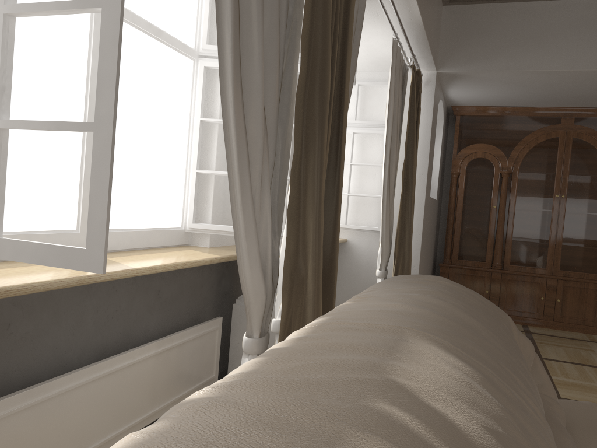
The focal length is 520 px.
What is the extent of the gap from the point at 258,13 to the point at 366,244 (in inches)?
134

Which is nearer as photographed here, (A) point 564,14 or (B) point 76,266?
(B) point 76,266

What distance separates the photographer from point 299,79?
1606 millimetres

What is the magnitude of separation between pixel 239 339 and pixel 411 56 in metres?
2.59

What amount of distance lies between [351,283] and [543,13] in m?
2.72

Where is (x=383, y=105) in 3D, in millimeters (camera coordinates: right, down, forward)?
(754, -1047, 4563)

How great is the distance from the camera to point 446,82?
15.6 ft

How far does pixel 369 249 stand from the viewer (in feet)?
15.1

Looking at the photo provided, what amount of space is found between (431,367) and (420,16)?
305cm

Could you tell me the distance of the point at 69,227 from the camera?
2.02 metres

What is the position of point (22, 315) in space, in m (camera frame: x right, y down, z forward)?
(-0.88, 0.29, 1.66)

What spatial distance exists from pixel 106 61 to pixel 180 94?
5.35 ft

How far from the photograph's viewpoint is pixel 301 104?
165cm

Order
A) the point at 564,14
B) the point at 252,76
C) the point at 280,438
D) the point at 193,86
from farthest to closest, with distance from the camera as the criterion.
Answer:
the point at 564,14, the point at 193,86, the point at 252,76, the point at 280,438

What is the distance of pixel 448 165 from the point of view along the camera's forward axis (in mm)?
6308

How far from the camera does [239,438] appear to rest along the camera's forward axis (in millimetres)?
373

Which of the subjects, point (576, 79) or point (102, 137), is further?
point (576, 79)

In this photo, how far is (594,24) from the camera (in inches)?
158

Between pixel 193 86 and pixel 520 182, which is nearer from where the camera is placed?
pixel 193 86

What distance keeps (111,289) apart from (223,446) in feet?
6.01

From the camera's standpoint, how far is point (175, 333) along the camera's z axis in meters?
2.35

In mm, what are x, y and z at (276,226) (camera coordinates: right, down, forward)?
(-75, 7, 1763)

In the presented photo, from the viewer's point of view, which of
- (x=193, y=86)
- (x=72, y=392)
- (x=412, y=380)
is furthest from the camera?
(x=193, y=86)
